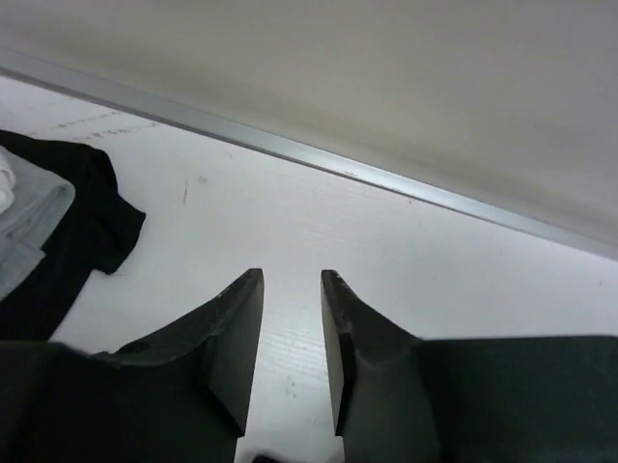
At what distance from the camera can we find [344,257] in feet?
1.20

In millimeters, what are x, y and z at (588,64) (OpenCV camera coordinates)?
(193, -116, 250)

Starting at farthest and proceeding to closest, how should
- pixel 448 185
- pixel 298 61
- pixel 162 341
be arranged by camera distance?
pixel 448 185 → pixel 298 61 → pixel 162 341

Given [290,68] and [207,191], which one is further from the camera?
[207,191]

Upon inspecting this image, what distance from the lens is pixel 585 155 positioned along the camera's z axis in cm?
33.3

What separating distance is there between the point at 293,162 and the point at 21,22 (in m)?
0.27

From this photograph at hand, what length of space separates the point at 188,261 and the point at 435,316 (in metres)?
0.24

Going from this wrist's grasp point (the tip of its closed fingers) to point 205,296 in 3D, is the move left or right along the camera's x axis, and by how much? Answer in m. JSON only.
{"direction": "left", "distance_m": 0.078}

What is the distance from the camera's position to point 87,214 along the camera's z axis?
0.29m

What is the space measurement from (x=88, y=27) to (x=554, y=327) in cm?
53.7

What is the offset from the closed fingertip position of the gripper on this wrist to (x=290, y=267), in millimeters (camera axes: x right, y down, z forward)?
(-6, 12, 200)

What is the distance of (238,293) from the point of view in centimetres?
11.4

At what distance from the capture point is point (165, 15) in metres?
0.28

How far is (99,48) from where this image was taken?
0.33 meters

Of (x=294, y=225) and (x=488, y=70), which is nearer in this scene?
(x=488, y=70)

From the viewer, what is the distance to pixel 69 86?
1.162 ft

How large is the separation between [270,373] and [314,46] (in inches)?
10.42

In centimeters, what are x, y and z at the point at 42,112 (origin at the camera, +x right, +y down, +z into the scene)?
(-23.4, -11.2, 33.6)

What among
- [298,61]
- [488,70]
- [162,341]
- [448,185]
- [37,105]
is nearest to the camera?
[162,341]

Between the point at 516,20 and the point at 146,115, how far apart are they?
1.030 ft

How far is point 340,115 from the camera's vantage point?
1.154 feet

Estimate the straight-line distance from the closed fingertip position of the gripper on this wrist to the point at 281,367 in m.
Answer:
0.20

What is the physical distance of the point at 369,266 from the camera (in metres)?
0.37

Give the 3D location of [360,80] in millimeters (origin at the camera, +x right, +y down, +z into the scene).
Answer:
(48, -128, 306)

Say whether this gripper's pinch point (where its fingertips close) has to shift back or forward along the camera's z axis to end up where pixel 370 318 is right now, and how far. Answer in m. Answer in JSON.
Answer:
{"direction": "back", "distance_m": 0.057}

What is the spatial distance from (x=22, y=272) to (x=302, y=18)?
26.5cm
